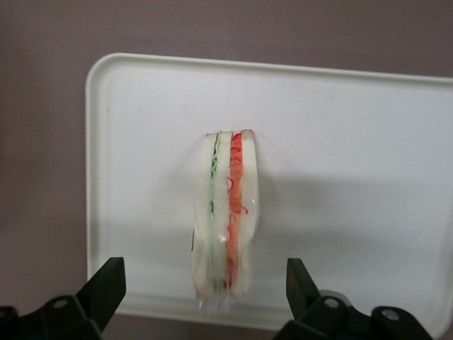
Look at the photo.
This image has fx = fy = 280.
**Work out how long the sandwich is. [centimeters]**
About 14.0 centimetres

**Of the tray and the sandwich, which is a longer way from the camera?**
The tray

**Teleop here, how wide is the sandwich so I can set the jaws, in centimeters?**
About 4.9 centimetres

